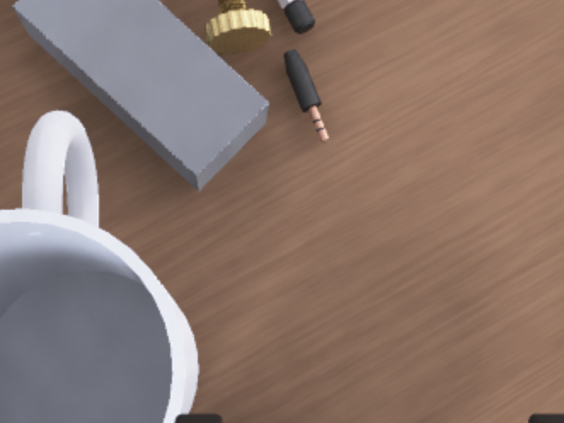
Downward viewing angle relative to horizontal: 78°
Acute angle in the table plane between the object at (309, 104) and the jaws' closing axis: 69°
